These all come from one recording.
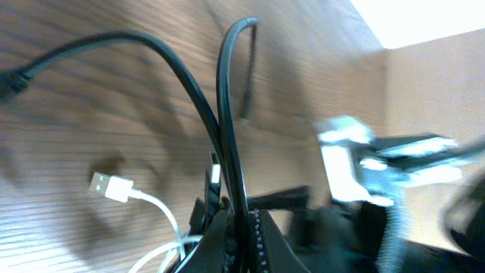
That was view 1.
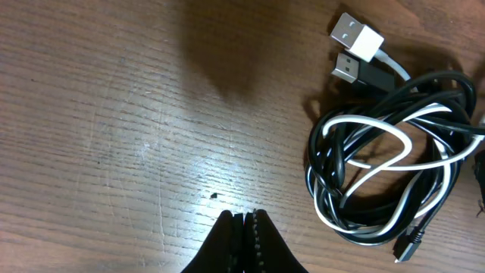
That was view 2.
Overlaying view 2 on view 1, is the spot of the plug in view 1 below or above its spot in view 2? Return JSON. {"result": "below"}
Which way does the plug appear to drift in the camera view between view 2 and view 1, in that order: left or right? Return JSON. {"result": "left"}
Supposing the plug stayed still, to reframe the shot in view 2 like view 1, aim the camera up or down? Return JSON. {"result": "up"}
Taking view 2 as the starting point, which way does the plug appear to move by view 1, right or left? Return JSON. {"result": "left"}
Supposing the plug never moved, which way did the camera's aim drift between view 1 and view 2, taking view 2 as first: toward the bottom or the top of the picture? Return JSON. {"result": "the top"}
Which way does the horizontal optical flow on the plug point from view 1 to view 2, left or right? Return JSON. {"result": "right"}
